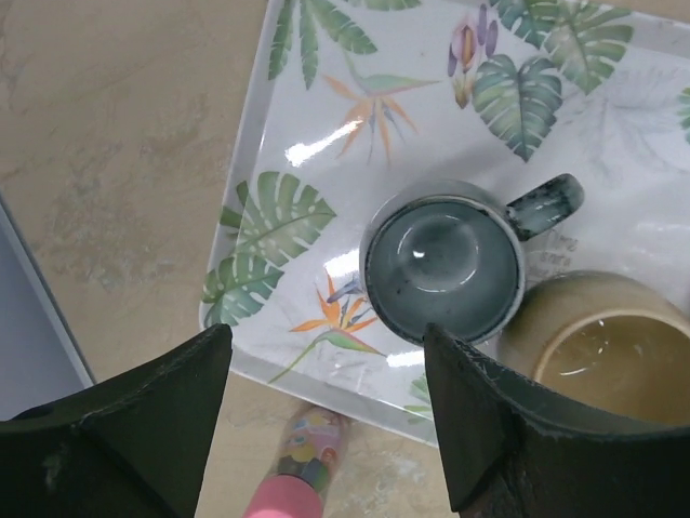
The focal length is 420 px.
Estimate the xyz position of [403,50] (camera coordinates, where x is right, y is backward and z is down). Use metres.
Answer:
(0.040, -0.281, -0.140)

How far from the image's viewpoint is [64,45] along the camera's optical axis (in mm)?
331

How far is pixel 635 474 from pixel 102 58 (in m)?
0.400

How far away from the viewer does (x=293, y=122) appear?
30.3 centimetres

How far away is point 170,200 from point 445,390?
287 mm

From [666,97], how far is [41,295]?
20.55 inches

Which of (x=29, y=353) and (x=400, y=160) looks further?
(x=29, y=353)

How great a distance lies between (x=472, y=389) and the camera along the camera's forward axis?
0.091m

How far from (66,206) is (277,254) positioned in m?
0.191

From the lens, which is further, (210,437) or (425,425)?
(425,425)

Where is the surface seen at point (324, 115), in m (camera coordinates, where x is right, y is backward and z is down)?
(-0.014, -0.297, -0.101)

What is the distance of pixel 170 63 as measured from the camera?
0.317 metres

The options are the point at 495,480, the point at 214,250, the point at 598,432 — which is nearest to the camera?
the point at 598,432

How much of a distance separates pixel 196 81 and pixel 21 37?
154 mm

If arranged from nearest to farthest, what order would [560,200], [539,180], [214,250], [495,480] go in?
[495,480] < [560,200] < [539,180] < [214,250]

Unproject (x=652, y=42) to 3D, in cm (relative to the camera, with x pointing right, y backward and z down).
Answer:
(18.7, -25.1, -13.1)

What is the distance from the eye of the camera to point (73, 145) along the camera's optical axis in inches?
13.53

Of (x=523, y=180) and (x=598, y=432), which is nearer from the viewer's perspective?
(x=598, y=432)

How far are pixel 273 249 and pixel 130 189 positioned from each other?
130 mm

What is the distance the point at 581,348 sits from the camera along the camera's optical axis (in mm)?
269

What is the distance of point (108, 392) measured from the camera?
86mm

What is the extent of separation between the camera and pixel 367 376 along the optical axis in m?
0.323

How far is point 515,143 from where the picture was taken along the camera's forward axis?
27.5cm
